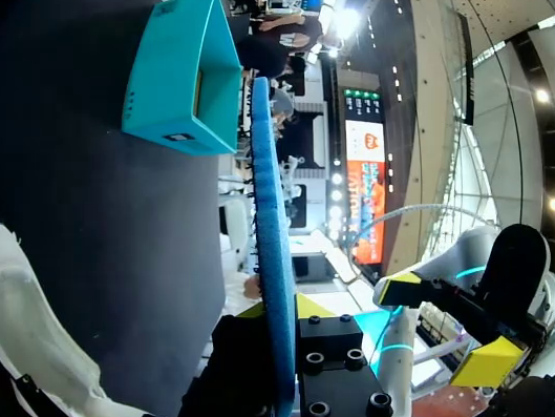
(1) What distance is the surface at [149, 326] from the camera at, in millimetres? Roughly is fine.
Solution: It's roughly 351 mm from the lens.
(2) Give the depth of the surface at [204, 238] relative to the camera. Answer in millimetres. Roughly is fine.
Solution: It's roughly 753 mm from the lens.
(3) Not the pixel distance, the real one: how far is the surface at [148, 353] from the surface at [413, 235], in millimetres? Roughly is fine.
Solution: Roughly 6043 mm.
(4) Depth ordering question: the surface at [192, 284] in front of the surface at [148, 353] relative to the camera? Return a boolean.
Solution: False
